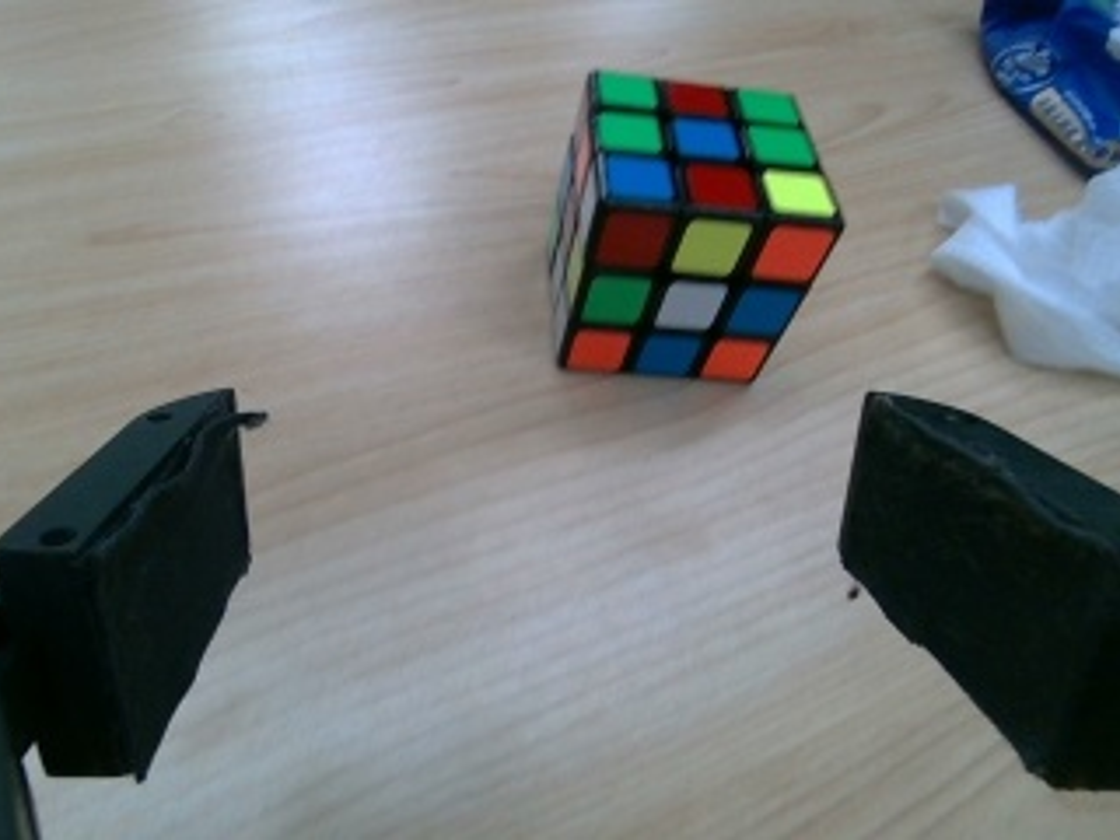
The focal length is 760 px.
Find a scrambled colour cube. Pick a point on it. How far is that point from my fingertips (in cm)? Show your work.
Where the fingertips would meet: pixel (535, 433), depth ~ 11.2 cm
Scrambled colour cube: pixel (698, 222), depth ~ 16.9 cm
Ahead = object depth - fingertip depth = 16.9 - 11.2 = 5.7 cm
Right of the fingertips ~ 4.1 cm
Down from the fingertips ~ -4.6 cm
Total distance = sqrt(ahead**2 + right**2 + down**2) = sqrt(5.7**2 + 4.1**2 + (-4.6)**2) = 8.4 cm
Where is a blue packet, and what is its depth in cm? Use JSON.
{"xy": [1100, 61], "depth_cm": 30.1}
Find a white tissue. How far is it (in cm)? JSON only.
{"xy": [1093, 274], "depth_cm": 21.5}
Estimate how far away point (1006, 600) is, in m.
0.071
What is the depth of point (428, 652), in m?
0.159
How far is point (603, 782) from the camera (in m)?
0.146
